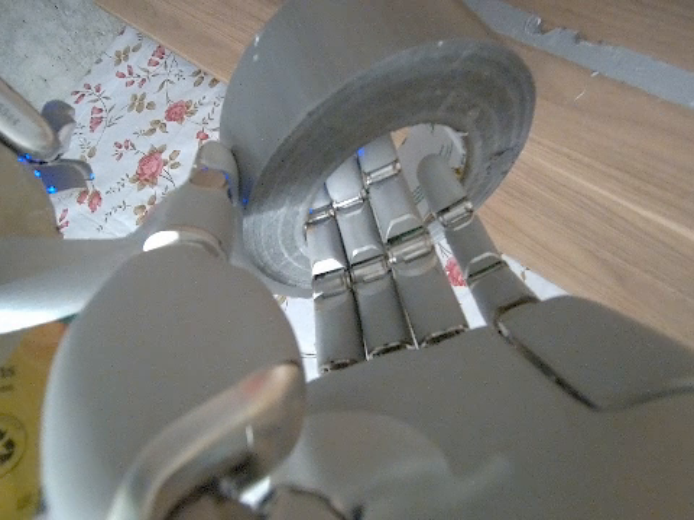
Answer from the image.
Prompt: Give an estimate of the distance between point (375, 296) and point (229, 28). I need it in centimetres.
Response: Straight line: 50.7 cm.

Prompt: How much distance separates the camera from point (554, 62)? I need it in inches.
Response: Around 10.3 in.

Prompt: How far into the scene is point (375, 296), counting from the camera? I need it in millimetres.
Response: Point (375, 296) sits about 108 mm away.

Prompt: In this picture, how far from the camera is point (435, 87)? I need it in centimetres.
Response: Its depth is about 9.9 cm.

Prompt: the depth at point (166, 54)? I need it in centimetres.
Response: It's 66.5 cm away.

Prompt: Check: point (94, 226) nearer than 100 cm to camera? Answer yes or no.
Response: yes

